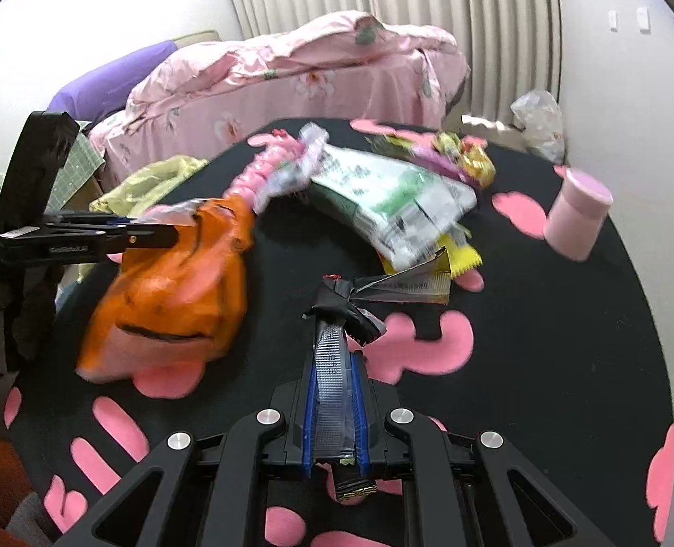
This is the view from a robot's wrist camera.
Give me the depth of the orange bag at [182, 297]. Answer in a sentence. In this image, the depth of the orange bag at [182, 297] is roughly 13.8 centimetres.
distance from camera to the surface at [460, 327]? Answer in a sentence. The camera sees the surface at [460, 327] at a depth of 16.3 centimetres.
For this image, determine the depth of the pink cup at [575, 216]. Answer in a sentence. Judging by eye, the pink cup at [575, 216] is 17.8 centimetres from the camera.
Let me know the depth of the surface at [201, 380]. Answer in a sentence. The depth of the surface at [201, 380] is 14.6 centimetres.
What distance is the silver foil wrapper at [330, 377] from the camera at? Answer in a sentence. The z-distance from the camera to the silver foil wrapper at [330, 377] is 10.1 centimetres.
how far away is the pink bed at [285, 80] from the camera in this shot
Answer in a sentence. The pink bed at [285, 80] lies at roughly 55.8 centimetres from the camera.
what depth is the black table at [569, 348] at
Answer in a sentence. From where the picture was taken, the black table at [569, 348] is about 14.1 centimetres away.
